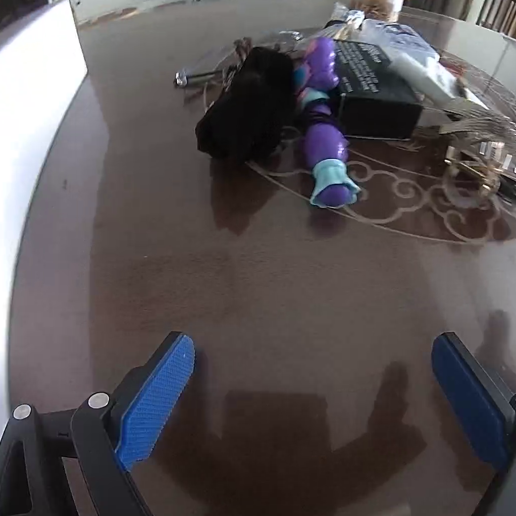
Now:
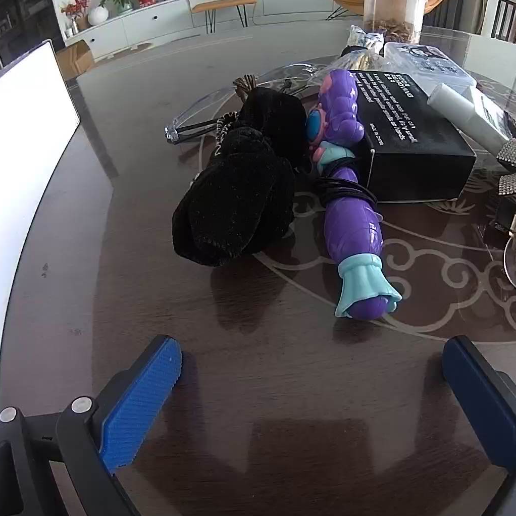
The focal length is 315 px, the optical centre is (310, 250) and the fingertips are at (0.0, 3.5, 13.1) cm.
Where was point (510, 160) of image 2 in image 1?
[453, 111]
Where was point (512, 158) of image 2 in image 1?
[455, 110]
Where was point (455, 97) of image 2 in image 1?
[411, 62]
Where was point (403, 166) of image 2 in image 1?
[366, 109]
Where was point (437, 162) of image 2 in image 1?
[392, 107]
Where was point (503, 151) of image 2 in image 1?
[448, 105]
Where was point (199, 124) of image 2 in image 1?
[203, 74]
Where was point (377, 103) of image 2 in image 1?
[350, 64]
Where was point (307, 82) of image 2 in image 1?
[294, 47]
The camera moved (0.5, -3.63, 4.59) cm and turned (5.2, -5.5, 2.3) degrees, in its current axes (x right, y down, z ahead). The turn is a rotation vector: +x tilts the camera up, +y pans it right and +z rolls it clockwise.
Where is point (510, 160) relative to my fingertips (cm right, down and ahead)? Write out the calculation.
In image 1: (453, 111)
Lens distortion: too large to triangulate
Depth ≈ 13.8 cm
Right of the camera ≈ 10.7 cm
Down from the camera ≈ -4.8 cm
From the fingertips = (right, down, depth) − fingertips = (10.7, -4.8, 13.8) − (0.0, 3.5, 13.1) = (10.7, -8.3, 0.7) cm
Would the fingertips close on that exact spot? no
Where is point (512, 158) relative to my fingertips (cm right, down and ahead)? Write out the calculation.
In image 1: (455, 110)
Lens distortion: too large to triangulate
Depth ≈ 13.6 cm
Right of the camera ≈ 10.7 cm
Down from the camera ≈ -4.9 cm
From the fingertips = (right, down, depth) − fingertips = (10.7, -4.9, 13.6) − (0.0, 3.5, 13.1) = (10.7, -8.4, 0.5) cm
Would the fingertips close on that exact spot? no
